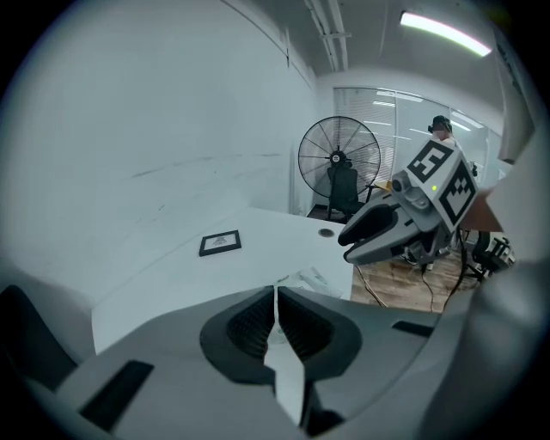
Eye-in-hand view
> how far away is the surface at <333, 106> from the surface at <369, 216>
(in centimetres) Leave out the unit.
257.1
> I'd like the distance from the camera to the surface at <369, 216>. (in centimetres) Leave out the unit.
18.1
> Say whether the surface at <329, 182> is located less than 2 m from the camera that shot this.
Yes
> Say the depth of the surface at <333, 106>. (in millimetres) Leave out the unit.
1647
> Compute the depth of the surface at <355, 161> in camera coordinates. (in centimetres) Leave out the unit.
103.5
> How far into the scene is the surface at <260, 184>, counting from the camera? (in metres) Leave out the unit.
0.887
